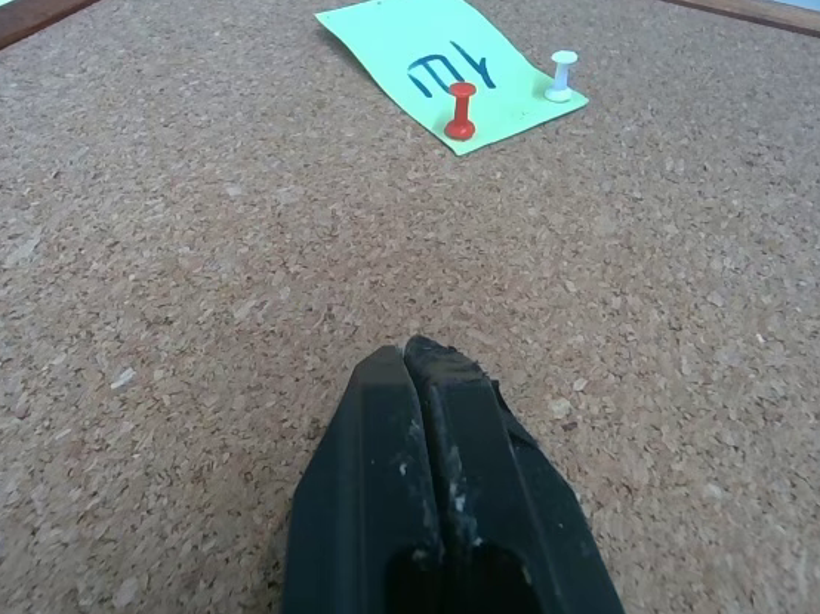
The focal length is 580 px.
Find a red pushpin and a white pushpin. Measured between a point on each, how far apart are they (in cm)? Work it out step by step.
Red pushpin: at (459, 129), depth ≈ 15.2 cm
White pushpin: at (558, 92), depth ≈ 16.6 cm
Difference in the image plane ≈ 3.5 cm
Depth difference = 16.6 − 15.2 = 1.4 cm
Distance = √(difference in the image plane² + depth difference²) = √(3.5² + 1.4²) = 3.8 cm
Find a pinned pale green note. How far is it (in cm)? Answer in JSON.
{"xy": [421, 40], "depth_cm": 18.5}
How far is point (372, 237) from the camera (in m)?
0.129
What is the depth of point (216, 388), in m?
0.103
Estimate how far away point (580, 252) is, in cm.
12.9
